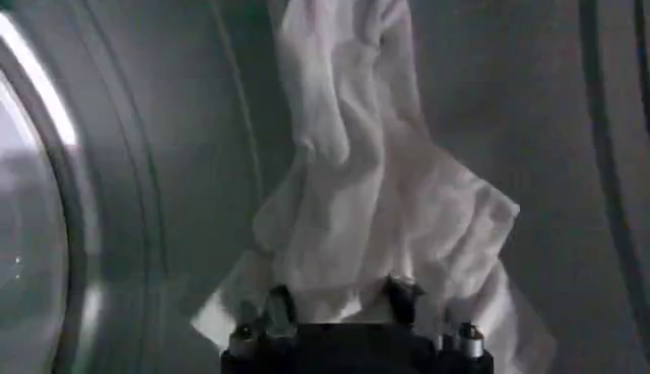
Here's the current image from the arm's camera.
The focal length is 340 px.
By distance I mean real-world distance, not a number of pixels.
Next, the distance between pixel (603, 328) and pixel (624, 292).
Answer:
2.7 centimeters.
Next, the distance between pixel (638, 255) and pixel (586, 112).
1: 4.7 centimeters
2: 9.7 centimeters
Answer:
2
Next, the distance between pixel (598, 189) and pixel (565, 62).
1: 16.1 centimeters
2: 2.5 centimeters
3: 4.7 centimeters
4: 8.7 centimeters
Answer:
4
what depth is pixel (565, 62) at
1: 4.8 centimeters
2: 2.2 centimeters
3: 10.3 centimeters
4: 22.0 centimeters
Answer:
4
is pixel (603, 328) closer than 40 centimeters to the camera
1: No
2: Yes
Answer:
2
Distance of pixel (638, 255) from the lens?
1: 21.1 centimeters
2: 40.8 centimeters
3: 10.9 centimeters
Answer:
1
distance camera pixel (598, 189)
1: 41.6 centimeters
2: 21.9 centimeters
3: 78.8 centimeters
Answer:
2
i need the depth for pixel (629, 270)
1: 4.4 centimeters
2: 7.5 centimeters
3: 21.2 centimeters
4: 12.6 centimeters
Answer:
3
